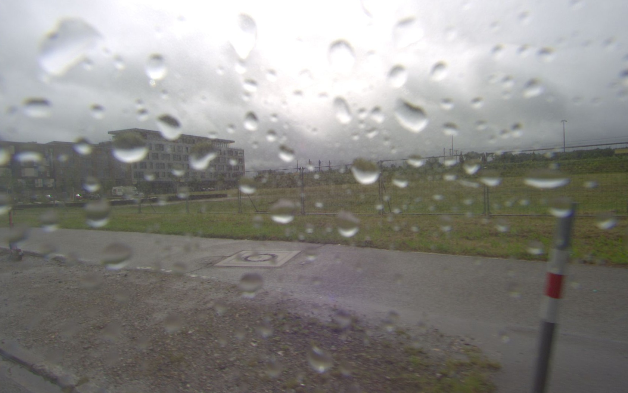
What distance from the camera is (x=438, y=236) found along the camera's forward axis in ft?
26.3

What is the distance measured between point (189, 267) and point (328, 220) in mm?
6384

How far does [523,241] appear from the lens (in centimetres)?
723

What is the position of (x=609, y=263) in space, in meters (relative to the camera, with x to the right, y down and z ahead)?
(4.32, 0.94, 5.38)

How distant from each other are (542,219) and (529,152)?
191 centimetres

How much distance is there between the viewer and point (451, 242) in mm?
7332

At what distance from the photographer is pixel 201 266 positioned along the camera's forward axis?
21.2ft

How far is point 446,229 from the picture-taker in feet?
29.3

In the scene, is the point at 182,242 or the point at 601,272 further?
the point at 182,242

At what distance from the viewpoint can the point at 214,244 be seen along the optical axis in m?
8.81

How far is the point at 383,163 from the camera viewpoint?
13130 millimetres

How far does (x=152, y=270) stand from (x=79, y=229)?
908 centimetres

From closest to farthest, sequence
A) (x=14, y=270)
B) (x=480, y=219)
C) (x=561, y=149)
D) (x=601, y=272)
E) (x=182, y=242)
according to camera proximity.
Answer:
(x=601, y=272), (x=14, y=270), (x=182, y=242), (x=561, y=149), (x=480, y=219)

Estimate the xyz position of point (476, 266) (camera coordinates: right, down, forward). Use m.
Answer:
(2.56, 1.06, 5.77)

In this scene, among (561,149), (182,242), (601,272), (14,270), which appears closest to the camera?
(601,272)

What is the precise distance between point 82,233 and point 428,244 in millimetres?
11097

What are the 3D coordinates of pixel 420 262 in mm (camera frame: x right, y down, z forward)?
(1773, 1059, 6126)

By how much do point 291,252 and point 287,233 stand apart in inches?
80.9

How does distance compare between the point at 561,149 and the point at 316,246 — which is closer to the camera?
the point at 316,246

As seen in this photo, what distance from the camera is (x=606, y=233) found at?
7151 mm

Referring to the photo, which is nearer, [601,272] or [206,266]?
[601,272]

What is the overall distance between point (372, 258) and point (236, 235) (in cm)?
434

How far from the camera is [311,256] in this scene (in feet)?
22.7
